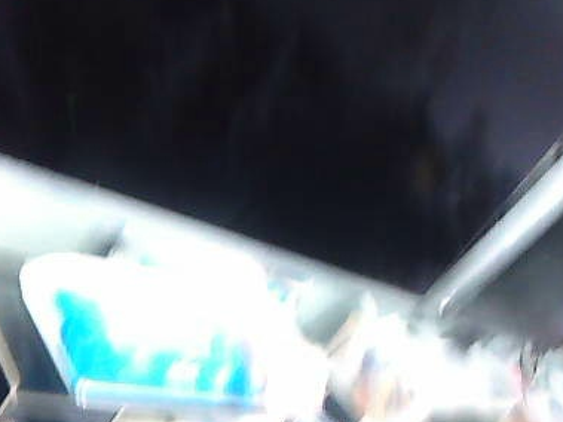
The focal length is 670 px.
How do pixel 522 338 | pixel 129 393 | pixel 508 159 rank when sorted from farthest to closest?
pixel 522 338 → pixel 508 159 → pixel 129 393

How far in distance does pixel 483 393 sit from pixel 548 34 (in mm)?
530

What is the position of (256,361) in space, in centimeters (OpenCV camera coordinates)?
(-2.5, 15.1, 66.5)

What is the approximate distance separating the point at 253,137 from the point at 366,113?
0.117 metres

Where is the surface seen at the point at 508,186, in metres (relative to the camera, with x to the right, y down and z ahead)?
(0.272, -0.028, 0.826)

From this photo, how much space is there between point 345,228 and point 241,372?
180 millimetres

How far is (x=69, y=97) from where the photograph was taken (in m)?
0.451

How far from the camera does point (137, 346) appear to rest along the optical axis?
1.817ft

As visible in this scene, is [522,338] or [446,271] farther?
[522,338]

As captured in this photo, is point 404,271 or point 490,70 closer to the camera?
point 490,70

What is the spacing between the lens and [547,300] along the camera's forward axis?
109.8cm

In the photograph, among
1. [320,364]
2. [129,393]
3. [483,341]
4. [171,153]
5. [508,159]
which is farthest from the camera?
[483,341]

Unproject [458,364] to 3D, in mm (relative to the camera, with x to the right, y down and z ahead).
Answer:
(264, 230, 1006)

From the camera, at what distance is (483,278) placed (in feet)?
3.087

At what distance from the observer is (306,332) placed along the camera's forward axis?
1.078 m

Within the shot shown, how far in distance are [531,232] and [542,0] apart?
0.367 metres

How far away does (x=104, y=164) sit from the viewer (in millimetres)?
496

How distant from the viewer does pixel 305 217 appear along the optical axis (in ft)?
2.131

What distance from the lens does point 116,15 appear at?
0.438 metres

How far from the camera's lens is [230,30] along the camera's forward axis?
0.492 meters

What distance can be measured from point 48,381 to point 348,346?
575 millimetres

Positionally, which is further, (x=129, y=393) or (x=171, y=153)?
(x=129, y=393)

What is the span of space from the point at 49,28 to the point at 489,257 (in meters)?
0.678
